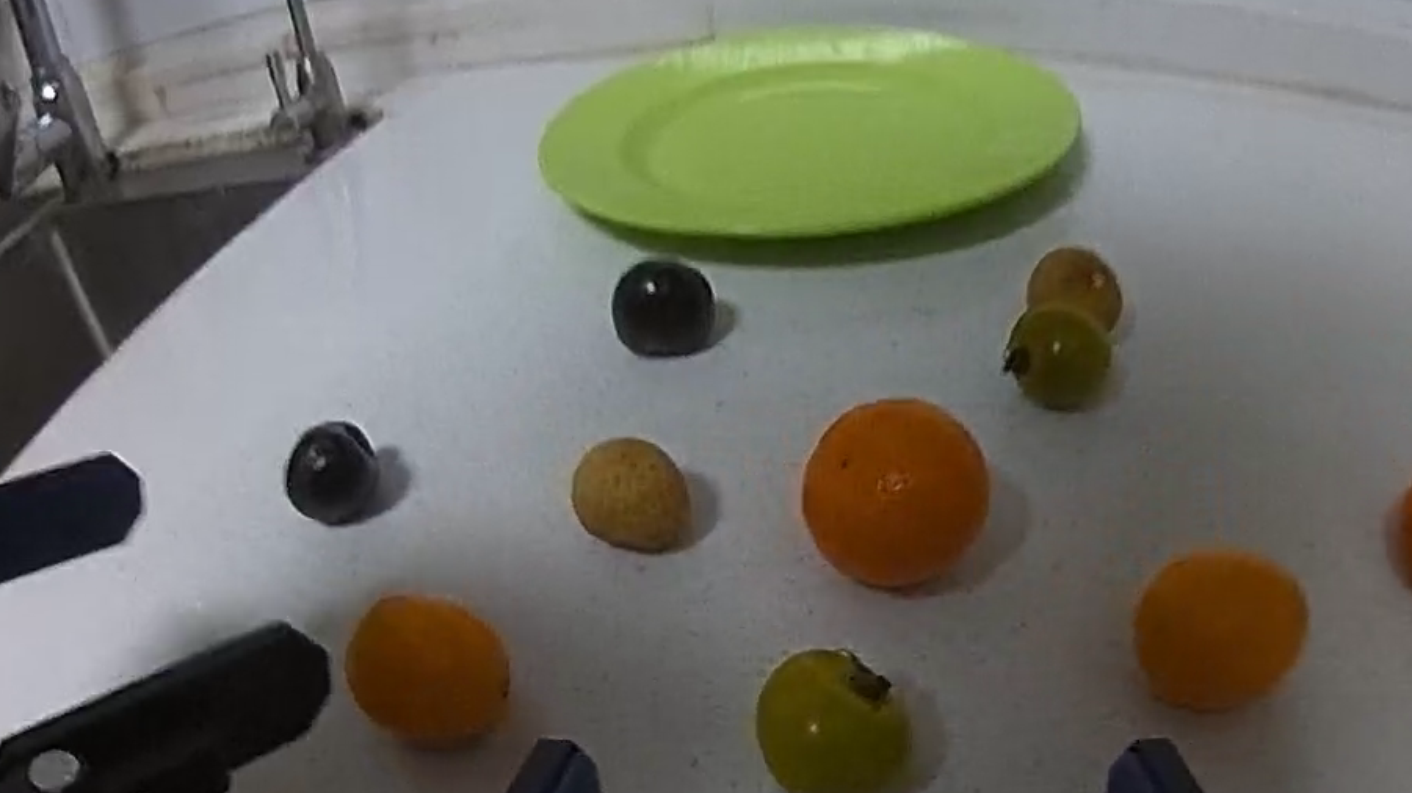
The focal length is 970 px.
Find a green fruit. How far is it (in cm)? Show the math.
Position in the image: (825, 720)
Endpoints: (756, 731), (909, 731)
Size in the image = 909 - 756 = 153 px
True size: about 2.7 cm
Distance from the camera = focal length * true size / size in the image = 970 * 2.7 / 153 = 17.1 cm
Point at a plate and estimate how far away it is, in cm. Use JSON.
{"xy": [756, 133], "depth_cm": 38.9}
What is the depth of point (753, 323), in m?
0.29
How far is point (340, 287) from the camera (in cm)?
33.2
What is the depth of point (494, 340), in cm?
29.6
